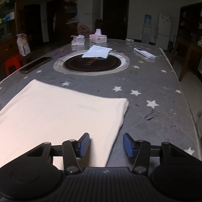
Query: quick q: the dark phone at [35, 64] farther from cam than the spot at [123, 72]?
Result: Yes.
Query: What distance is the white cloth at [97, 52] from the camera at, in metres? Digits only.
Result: 0.544
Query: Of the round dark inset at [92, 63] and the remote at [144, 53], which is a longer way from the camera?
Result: remote
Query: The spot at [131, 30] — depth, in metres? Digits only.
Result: 3.912
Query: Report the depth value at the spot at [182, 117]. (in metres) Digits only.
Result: 0.212
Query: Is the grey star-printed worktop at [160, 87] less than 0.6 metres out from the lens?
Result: Yes.
